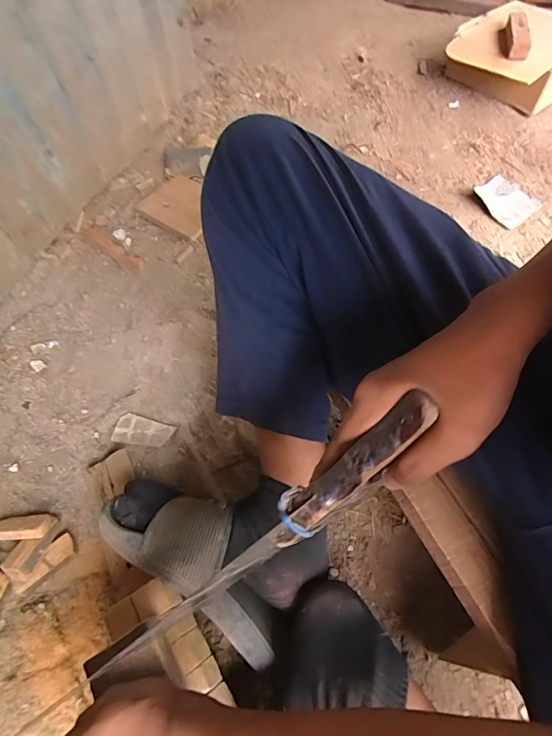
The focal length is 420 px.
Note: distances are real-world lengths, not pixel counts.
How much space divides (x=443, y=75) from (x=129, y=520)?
1186mm

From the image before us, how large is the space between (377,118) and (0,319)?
0.881 metres

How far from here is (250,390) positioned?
414 mm

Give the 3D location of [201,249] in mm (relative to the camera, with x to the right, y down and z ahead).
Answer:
(-130, -207, 741)

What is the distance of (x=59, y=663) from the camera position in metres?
0.428

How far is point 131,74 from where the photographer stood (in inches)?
32.84

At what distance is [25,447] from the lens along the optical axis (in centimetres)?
55.0

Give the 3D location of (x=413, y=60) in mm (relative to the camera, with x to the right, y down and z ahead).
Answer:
(379, -845, 1163)

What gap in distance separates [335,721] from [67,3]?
897 mm

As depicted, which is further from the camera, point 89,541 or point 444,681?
point 89,541

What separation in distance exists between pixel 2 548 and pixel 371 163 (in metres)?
0.926

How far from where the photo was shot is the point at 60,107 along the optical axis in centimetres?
68.0

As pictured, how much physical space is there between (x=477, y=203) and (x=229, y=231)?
644 millimetres

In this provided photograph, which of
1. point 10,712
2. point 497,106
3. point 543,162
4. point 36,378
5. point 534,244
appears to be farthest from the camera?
point 497,106

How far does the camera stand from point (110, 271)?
70.8 centimetres

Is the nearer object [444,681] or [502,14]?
[444,681]

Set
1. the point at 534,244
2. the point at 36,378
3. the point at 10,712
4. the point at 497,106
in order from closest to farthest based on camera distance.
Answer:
the point at 10,712
the point at 36,378
the point at 534,244
the point at 497,106

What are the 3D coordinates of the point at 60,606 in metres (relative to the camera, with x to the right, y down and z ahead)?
(-0.232, 0.257, 0.455)

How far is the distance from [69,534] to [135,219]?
547mm

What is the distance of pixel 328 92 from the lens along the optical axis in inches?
42.21

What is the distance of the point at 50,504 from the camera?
0.515 m

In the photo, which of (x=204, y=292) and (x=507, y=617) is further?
(x=204, y=292)

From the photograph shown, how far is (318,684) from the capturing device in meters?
0.342
